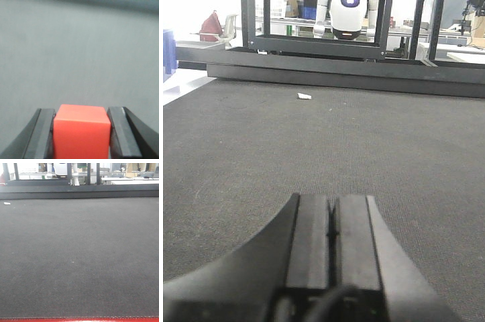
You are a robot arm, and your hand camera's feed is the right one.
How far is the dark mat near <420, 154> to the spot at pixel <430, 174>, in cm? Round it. Straight line: 7 centimetres.
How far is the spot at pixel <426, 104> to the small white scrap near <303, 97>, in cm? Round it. Straight line: 31 centimetres.
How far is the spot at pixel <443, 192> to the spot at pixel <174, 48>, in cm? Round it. Straight line: 88 centimetres.
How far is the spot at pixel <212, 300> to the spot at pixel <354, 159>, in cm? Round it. Straight line: 46 centimetres.
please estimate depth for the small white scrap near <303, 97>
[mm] Around 822 millimetres.
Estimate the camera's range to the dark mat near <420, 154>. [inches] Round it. The camera is 22 inches from the dark mat near <420, 154>.
